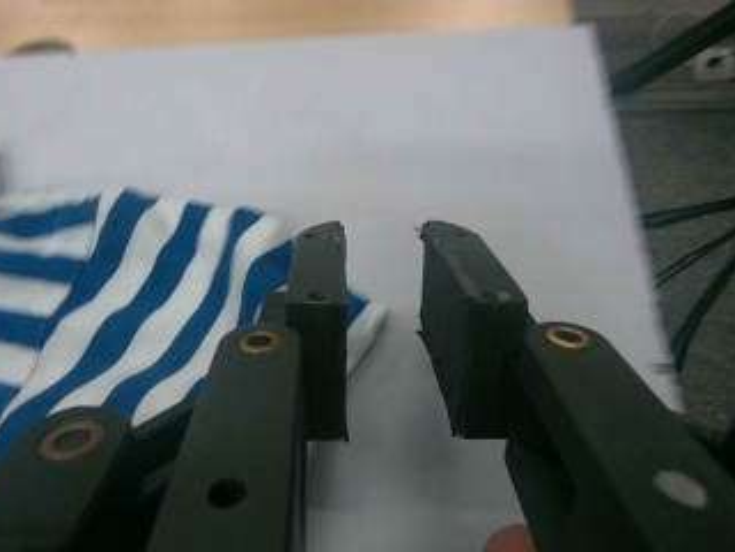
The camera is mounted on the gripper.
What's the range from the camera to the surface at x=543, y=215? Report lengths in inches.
5.3 inches

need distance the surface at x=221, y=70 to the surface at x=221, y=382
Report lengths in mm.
152 millimetres

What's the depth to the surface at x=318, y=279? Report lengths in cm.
8.3 centimetres

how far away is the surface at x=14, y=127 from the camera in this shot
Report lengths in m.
0.178 metres

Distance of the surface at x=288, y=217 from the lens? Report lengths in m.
0.142 metres

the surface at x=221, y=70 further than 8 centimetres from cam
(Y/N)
Y

